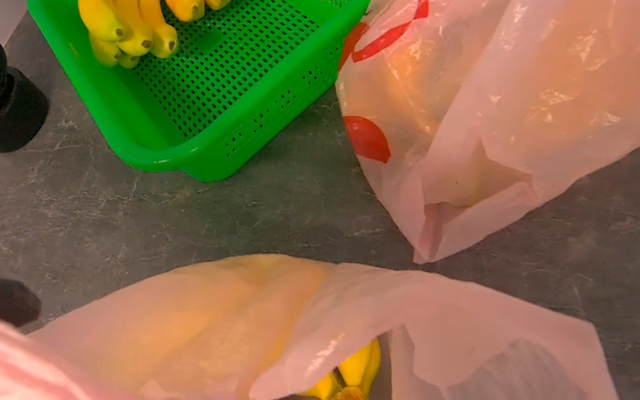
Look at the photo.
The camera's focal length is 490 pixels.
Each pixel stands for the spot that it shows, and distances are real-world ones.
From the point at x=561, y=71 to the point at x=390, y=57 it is 3.9 inches.
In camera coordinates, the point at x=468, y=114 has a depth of 11.5 inches.
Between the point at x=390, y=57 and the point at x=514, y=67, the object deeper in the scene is the point at x=390, y=57.
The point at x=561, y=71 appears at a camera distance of 11.0 inches.
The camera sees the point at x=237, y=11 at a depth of 20.8 inches.
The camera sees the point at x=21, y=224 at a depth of 18.9 inches.
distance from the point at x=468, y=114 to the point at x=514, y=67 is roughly 1.2 inches
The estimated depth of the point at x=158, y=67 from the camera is 20.6 inches.
